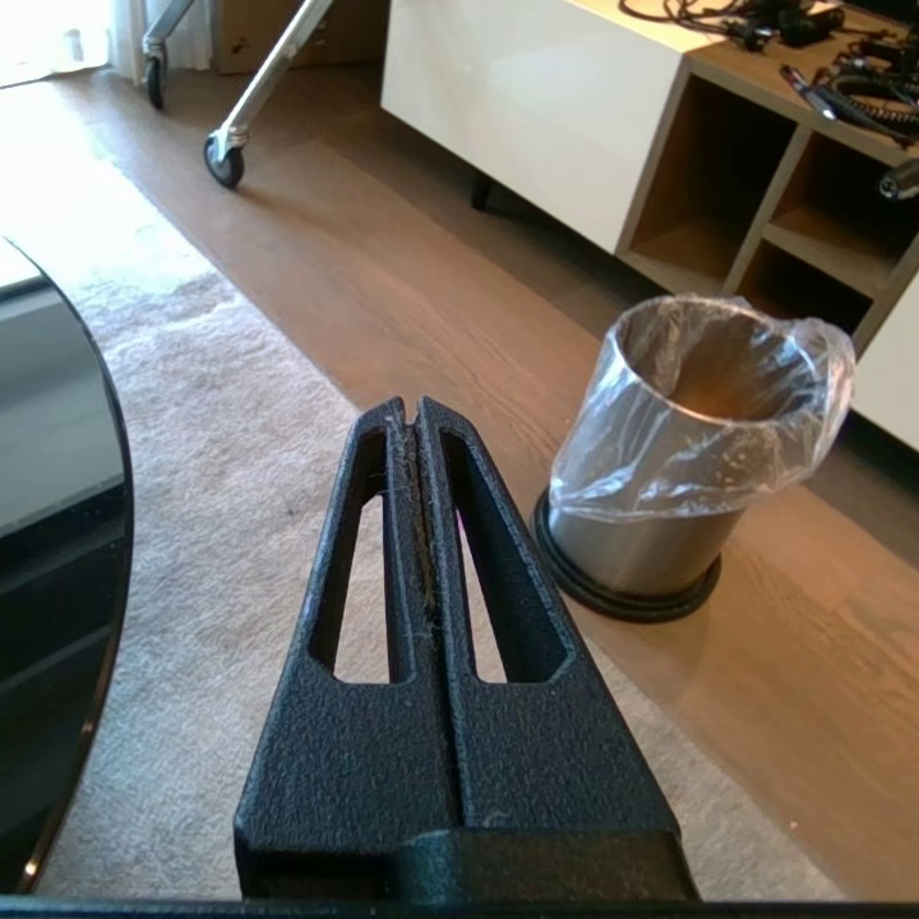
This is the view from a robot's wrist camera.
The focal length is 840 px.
Tell me how wide the trash bin @ x=691, y=447 is. Give it in centimeters. Tell me briefly.

The width of the trash bin @ x=691, y=447 is 19.4 centimeters.

Looking at this photo, what's the depth of the trash bin @ x=691, y=447? Give it in centimeters. Answer in a sentence.

The distance between the camera and the trash bin @ x=691, y=447 comes out to 75.6 centimeters.

real length of the trash bin @ x=691, y=447? Give it in centimeters. Answer in a sentence.

The true length of the trash bin @ x=691, y=447, not its pixel size, is 36.9 centimeters.

